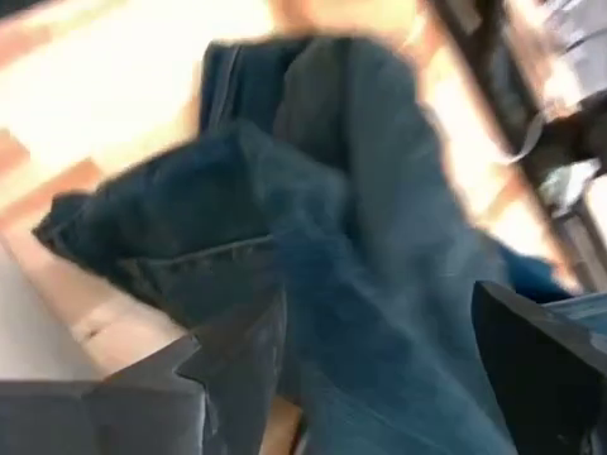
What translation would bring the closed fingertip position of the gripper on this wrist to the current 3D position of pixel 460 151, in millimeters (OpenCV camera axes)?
(150, -101, 320)

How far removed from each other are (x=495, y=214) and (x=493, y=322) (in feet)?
1.295

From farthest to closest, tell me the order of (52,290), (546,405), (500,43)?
(500,43), (52,290), (546,405)

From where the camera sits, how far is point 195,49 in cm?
31.8

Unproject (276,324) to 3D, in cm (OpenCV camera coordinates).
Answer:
(-0.6, 2.3, 9.6)

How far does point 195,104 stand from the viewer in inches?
12.38

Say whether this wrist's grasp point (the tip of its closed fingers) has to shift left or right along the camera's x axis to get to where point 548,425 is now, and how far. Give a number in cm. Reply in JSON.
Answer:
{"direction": "right", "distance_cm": 2.5}

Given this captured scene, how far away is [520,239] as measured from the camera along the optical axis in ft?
1.506

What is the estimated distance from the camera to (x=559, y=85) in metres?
0.481

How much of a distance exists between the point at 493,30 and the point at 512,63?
0.251 feet

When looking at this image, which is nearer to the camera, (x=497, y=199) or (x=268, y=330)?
(x=268, y=330)

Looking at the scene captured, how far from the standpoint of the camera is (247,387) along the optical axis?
0.079 m

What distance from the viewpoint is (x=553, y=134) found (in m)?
0.438

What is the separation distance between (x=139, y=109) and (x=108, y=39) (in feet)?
0.166

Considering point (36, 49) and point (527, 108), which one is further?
point (527, 108)

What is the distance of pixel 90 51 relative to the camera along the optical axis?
0.947 feet

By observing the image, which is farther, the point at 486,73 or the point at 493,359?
the point at 486,73

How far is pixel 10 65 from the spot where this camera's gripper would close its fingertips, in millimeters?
285

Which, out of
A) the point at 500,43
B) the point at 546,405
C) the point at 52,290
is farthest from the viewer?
the point at 500,43

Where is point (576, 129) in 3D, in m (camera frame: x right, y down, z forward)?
(0.290, -0.104, 0.410)

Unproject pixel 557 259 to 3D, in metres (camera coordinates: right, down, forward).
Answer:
(0.319, 0.041, 0.487)

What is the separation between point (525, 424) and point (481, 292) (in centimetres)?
3.1

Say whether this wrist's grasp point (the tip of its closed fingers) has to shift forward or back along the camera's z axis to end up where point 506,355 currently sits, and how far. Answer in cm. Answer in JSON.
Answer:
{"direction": "back", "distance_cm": 2.3}

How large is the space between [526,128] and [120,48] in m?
0.414

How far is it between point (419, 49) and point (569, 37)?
0.251 meters

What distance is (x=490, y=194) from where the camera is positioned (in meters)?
0.442

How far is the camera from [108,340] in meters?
0.277
